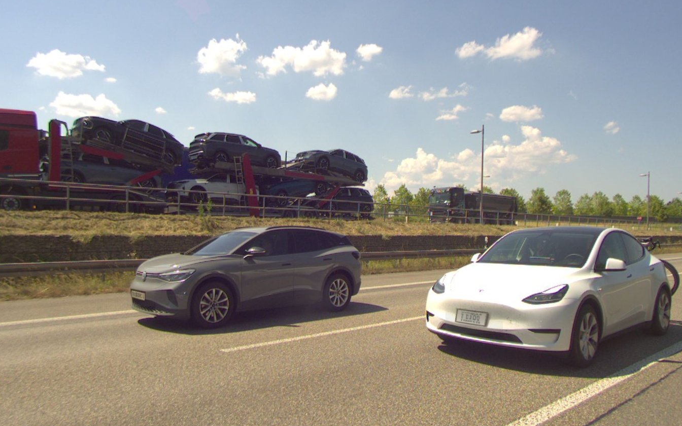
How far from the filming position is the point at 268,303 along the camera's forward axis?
858 cm

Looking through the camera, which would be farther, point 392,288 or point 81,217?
point 81,217

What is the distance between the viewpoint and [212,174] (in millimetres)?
22842

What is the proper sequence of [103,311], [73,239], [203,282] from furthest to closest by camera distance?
[73,239]
[103,311]
[203,282]

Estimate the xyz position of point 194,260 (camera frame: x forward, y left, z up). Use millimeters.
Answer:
(8094, 2416, -755)

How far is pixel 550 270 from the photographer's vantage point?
20.7ft

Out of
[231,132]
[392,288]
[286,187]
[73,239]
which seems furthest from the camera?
[286,187]

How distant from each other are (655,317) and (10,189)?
1866cm

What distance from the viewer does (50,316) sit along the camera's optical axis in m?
8.36

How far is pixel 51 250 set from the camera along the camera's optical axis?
14.2 m

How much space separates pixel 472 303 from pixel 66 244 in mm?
12778

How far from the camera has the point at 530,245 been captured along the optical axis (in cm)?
843

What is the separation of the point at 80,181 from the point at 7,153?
9.93 ft

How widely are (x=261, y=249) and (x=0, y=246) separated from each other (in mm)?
9505

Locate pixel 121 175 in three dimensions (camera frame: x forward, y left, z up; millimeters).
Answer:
(19701, 8829, 1437)

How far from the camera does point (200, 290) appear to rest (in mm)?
7677

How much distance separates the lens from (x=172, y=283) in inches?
312

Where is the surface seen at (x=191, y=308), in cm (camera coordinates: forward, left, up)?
(769, 235, -144)

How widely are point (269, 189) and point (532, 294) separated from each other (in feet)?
65.9

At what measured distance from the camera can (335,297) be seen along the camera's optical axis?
971 centimetres

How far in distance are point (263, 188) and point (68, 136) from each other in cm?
940

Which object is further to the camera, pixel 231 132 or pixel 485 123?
pixel 485 123

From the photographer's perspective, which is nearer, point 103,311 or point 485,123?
point 103,311
